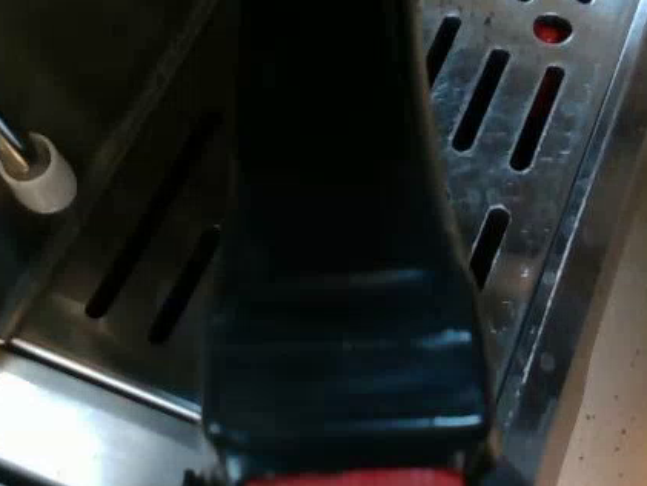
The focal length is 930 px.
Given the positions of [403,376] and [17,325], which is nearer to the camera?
[403,376]

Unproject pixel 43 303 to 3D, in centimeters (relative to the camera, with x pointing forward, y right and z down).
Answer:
(21.6, -6.5, 1.4)

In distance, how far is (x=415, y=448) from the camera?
0.302ft

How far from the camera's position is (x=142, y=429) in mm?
202

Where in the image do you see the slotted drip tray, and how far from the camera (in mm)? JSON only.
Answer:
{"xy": [546, 116], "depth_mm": 248}

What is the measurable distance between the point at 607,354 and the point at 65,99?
166 mm

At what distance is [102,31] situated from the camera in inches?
8.52

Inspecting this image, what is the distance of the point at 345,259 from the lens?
10.2cm

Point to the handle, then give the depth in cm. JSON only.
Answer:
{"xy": [338, 223], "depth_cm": 10.5}

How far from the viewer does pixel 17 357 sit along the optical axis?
0.212 meters

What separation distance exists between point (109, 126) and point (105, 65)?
20 millimetres

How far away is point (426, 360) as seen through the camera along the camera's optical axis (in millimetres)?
94

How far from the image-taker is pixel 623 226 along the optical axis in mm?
243

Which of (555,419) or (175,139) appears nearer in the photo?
(555,419)

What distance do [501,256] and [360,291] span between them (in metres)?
0.132

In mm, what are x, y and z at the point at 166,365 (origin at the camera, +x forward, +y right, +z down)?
(208, -35, 27)

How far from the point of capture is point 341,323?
0.097m

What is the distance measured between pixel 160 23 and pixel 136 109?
2.3 centimetres

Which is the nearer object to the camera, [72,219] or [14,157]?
[14,157]
